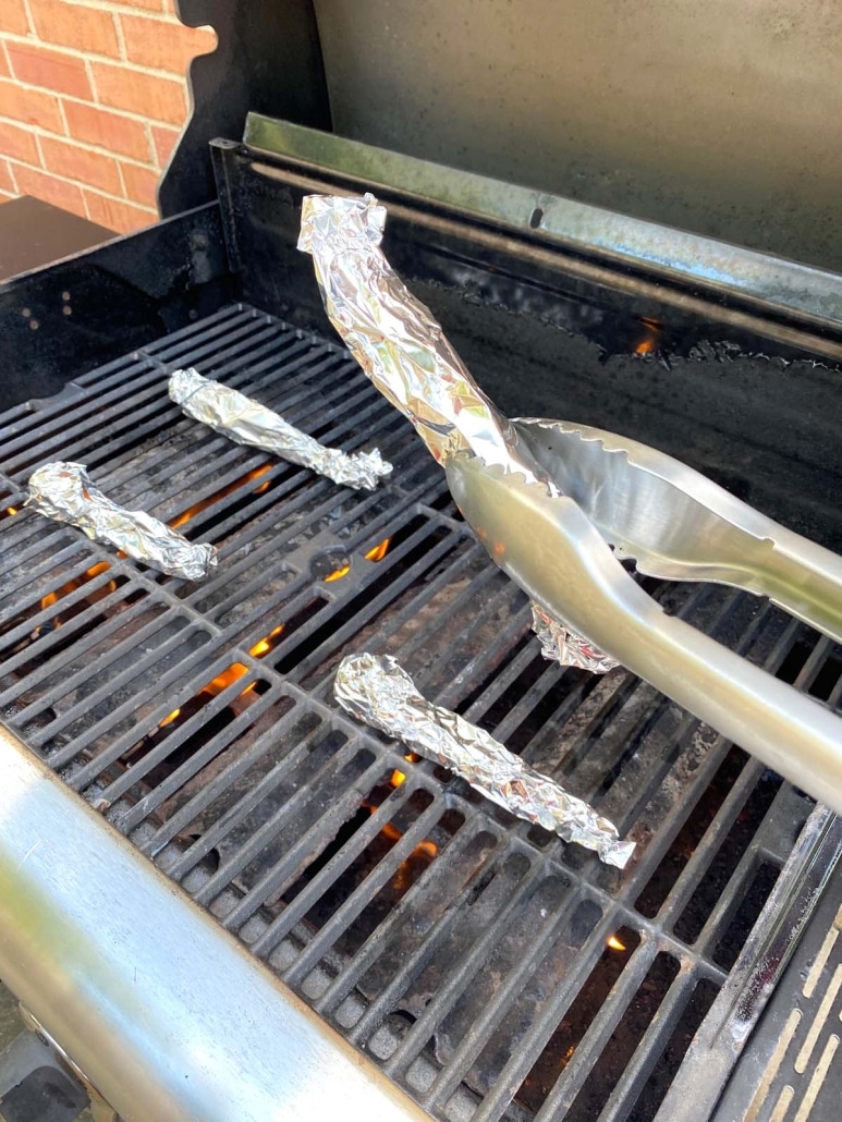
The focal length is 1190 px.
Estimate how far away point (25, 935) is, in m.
0.351
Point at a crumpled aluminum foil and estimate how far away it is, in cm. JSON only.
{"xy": [416, 362], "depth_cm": 38.2}
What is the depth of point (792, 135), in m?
0.464
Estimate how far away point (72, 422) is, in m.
0.535
